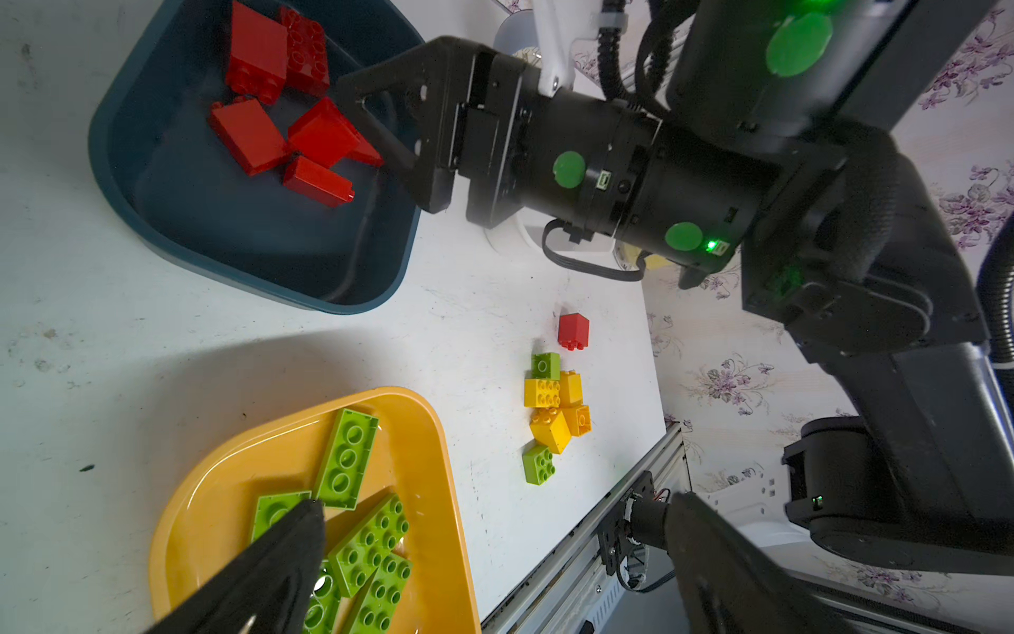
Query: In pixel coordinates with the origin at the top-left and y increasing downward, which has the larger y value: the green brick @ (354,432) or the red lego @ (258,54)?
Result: the green brick
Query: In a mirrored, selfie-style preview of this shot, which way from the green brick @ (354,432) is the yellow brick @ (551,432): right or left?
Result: left
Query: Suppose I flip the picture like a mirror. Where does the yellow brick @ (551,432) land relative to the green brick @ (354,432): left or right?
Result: left
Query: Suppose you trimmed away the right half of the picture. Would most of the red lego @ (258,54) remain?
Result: yes
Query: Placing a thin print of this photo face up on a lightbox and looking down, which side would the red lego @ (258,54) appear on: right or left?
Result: left
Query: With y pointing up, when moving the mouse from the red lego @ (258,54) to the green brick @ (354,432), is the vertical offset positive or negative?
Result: negative
